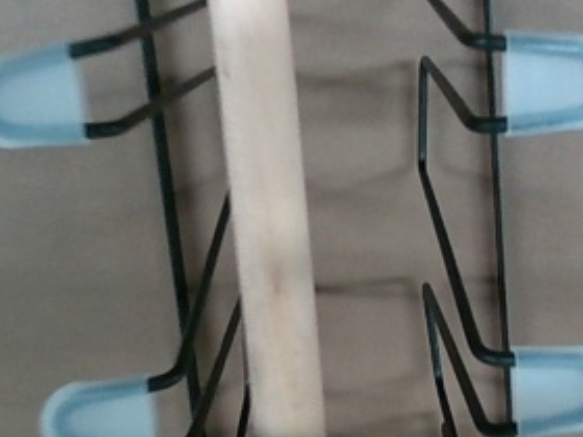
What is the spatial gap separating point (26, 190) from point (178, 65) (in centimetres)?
8.1

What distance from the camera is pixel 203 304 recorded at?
0.332 metres

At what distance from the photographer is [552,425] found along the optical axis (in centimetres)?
17.6

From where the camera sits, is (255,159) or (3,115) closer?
(255,159)

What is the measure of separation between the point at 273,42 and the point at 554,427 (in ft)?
0.347

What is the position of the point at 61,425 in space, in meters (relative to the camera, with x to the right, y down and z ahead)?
(-0.050, 0.045, 0.183)

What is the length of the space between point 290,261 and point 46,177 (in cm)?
21.3

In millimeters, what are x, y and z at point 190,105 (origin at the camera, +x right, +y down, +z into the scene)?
(-39, -44, 314)

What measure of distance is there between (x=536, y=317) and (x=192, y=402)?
0.477 ft

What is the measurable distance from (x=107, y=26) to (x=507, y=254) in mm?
180

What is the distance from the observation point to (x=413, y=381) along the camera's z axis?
1.104 feet

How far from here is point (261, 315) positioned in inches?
5.62

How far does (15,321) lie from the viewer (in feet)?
1.135

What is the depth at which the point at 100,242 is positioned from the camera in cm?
33.3

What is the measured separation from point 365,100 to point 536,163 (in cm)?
7.1

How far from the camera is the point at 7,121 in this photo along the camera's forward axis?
6.43 inches

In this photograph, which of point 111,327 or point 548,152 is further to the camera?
point 111,327

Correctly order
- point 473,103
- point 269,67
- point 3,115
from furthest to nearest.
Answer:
point 473,103 → point 3,115 → point 269,67

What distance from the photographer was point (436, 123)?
30.7cm

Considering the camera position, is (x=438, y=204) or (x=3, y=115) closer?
(x=3, y=115)

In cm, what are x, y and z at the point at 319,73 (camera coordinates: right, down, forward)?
(1.1, -5.6, 30.6)

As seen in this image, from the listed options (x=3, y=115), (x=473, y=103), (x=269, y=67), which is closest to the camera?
(x=269, y=67)

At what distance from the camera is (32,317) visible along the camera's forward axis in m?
0.345
